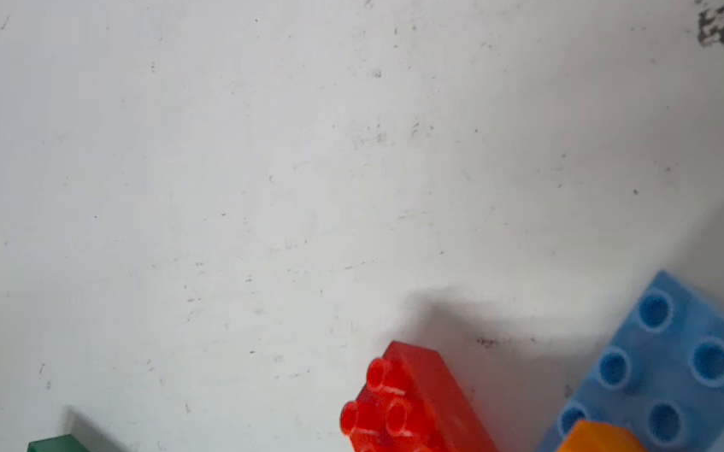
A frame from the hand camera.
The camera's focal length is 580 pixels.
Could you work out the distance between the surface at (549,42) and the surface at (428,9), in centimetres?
From the surface at (549,42) to the surface at (428,9) it is 5.0 cm.
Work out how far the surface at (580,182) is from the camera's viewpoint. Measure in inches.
The range from the camera to the surface at (580,182) is 6.5 in.
